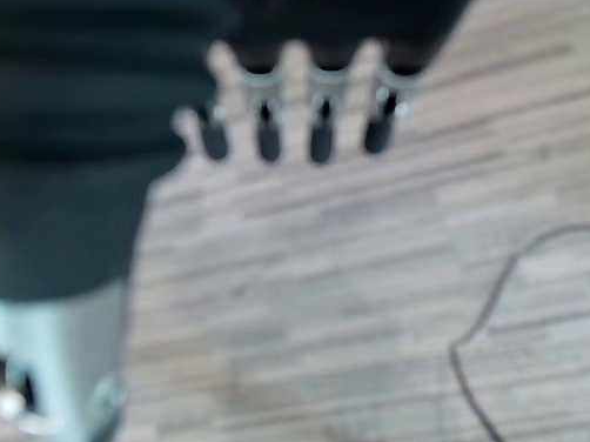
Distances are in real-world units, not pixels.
**How much distance lies between the point at (315, 55) and the point at (328, 49), point to point?**
Roughly 0.3 inches.

**Give the depth of the point at (528, 312) relative to the camera.**
Roughly 21.2 inches.

**How far away from the viewer does the point at (328, 49) sit?**
Roughly 3.8 inches.

